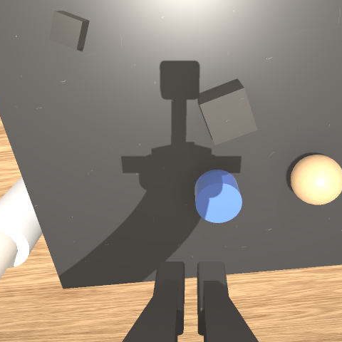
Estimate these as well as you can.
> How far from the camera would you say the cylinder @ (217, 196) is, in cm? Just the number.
44.6
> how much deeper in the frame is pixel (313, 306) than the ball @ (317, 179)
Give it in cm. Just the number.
112.2
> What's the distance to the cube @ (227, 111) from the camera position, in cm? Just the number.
38.2
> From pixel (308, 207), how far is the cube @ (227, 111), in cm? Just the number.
21.9
